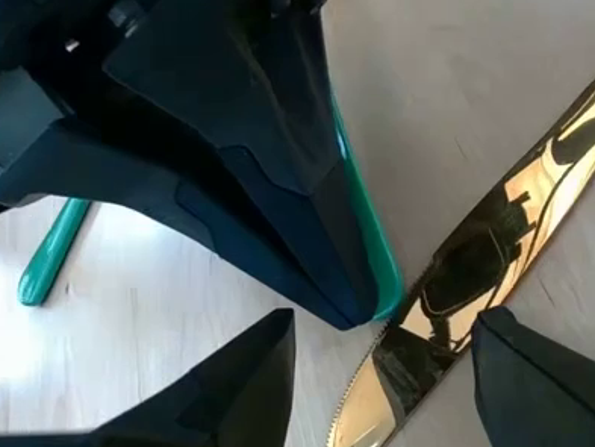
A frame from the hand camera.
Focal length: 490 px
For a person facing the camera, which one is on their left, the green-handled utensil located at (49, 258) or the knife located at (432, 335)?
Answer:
The knife.
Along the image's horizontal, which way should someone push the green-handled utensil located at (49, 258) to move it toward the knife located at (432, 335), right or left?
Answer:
Right.
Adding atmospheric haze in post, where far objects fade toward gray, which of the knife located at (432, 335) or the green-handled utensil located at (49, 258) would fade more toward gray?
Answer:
The green-handled utensil.
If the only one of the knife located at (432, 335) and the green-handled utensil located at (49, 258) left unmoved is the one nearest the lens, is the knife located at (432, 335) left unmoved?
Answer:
Yes.
